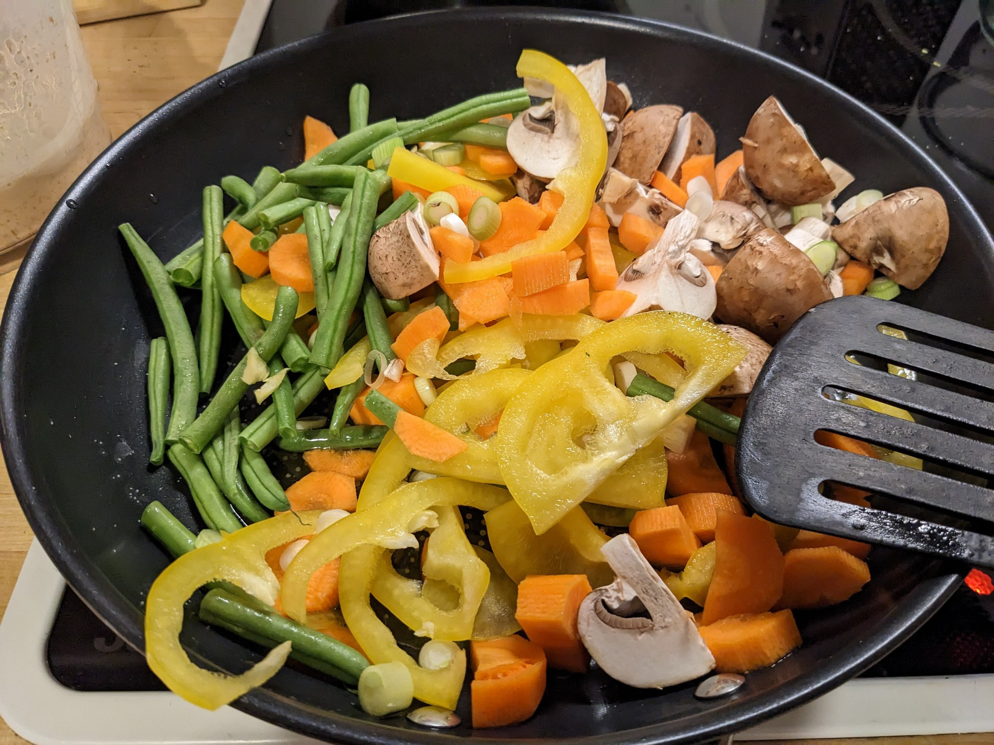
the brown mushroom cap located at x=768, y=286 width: 3 centimetres
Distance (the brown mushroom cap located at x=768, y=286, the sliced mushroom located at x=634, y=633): 11 centimetres
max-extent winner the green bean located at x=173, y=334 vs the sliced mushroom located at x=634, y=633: The green bean
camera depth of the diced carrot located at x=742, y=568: 22 centimetres
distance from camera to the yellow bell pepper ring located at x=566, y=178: 27 centimetres
